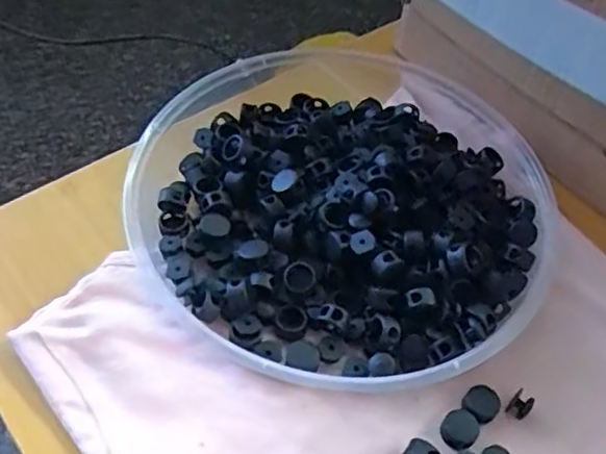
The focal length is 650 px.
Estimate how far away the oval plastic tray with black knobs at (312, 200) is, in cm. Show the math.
Opposite edges: (123, 219), (556, 219)
Real size ≈ 25.1 cm
Size in the image = 556 - 123 = 433 px
Depth = focal length · real size / size in the image = 650 · 25.1 / 433 = 37.7 cm
